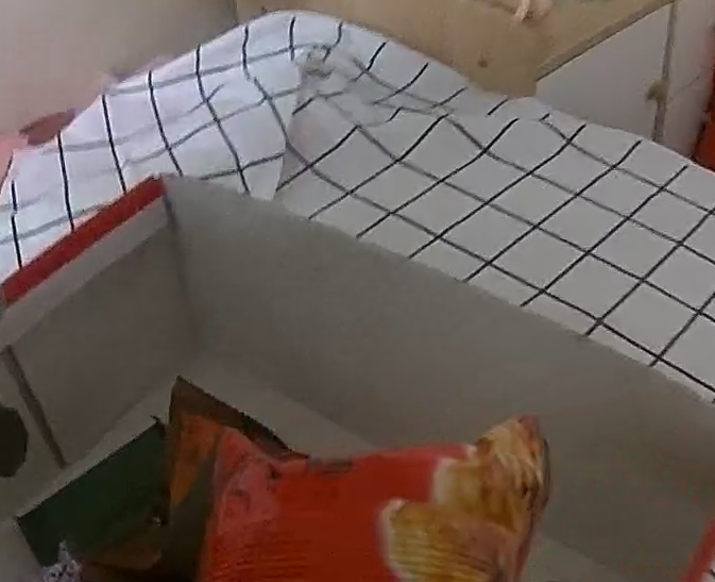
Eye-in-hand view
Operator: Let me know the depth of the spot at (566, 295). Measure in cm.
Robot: About 42.5 centimetres.
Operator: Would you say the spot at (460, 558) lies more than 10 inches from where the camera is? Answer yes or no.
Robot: No.
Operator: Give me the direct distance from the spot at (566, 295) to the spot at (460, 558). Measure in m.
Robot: About 0.330 metres, straight-line.
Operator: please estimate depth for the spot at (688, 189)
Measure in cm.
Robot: 49.4 centimetres.
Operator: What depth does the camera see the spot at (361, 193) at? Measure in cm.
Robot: Roughly 51.3 centimetres.
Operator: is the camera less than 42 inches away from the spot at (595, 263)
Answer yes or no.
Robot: Yes.
